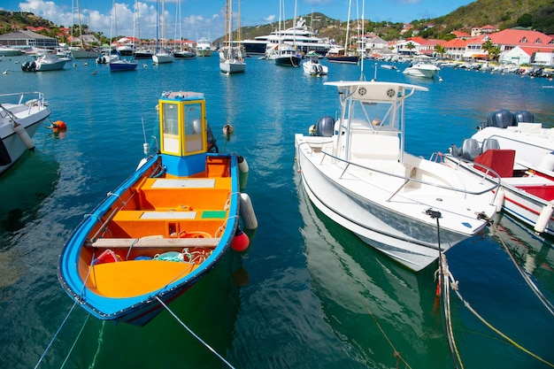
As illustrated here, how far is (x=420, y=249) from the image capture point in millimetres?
7590

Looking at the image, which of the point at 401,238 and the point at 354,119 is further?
the point at 354,119

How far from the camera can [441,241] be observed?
281 inches

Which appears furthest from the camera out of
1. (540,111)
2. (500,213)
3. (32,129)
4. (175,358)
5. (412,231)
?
(540,111)

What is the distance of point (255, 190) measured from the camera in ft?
41.3

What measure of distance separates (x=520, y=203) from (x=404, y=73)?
60350mm

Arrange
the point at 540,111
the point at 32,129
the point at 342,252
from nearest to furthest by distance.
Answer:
1. the point at 342,252
2. the point at 32,129
3. the point at 540,111

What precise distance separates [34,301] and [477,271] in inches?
384

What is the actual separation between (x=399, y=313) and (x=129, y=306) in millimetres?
5167

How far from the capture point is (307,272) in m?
8.24

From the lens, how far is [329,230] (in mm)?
10094

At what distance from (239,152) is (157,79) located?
35.8 metres

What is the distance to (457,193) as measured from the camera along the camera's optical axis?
8.41 m

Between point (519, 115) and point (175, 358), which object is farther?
point (519, 115)

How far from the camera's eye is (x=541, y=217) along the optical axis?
985cm

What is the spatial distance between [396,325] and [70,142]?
1799 centimetres

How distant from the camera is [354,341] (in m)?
6.36

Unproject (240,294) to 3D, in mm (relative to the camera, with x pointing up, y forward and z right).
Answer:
(-2300, 7332, -770)

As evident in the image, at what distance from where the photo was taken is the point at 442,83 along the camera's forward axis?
172 ft

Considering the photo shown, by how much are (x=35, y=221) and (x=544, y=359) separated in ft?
40.4

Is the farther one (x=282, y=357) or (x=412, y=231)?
(x=412, y=231)

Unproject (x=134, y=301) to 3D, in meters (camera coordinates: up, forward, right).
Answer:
(-1.56, 4.68, -1.90)

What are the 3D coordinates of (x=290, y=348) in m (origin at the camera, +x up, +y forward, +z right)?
(-2.86, 6.11, 0.24)
